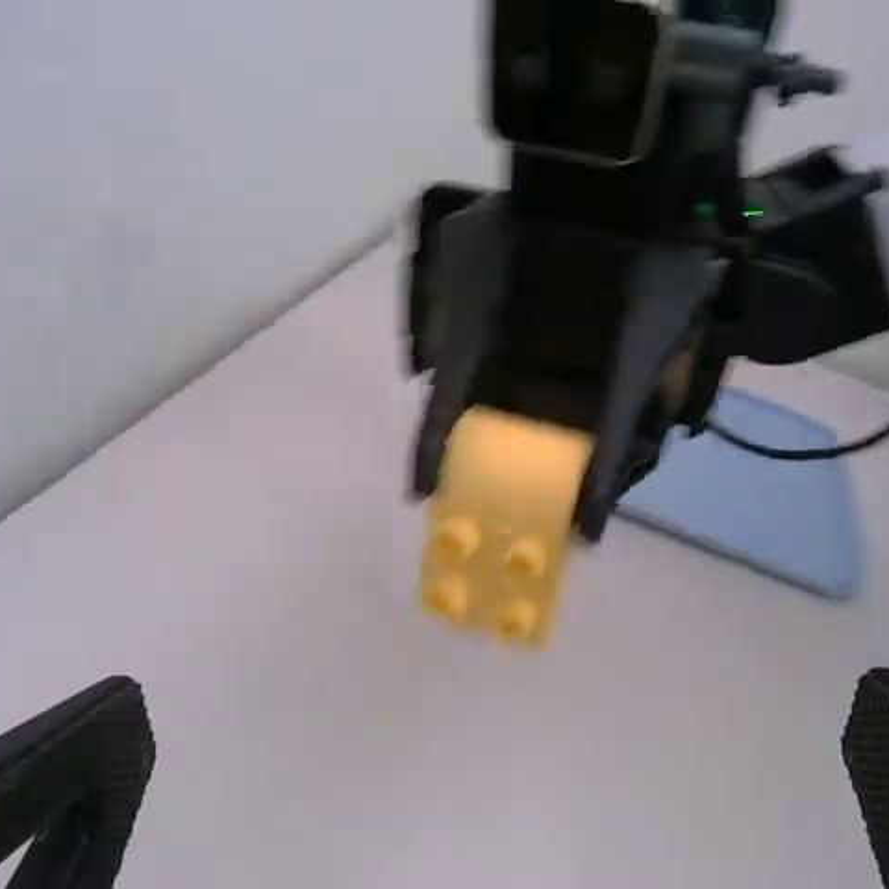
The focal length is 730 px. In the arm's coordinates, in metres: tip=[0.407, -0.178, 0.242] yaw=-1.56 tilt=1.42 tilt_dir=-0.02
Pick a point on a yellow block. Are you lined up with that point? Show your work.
Yellow block: pixel (510, 528)
Spot straight below the gripper: below the picture
Error right in the picture: about 0.006 m
Error up in the picture: about 0.060 m
Picture right, in the arm's axes = (cos(yaw), sin(yaw)) = (cos(-1.56), sin(-1.56)) = (0.011, -1.000)
Picture up, in the arm's axes = (-sin(yaw), cos(yaw)) = (1.000, 0.011)
Move = error right * picture right + error up * picture up = 0.006 * (0.011, -1.000) + 0.060 * (1.000, 0.011) = (0.060, -0.005) m
New position = tip + move = (0.407, -0.178) + (0.060, -0.005) = (0.467, -0.183) m
Length of the move = sqrt(0.060^2 + (-0.005)^2) = 0.060 m
Lined up (within 0.02 m)? 0.060 >= 0.02, so no
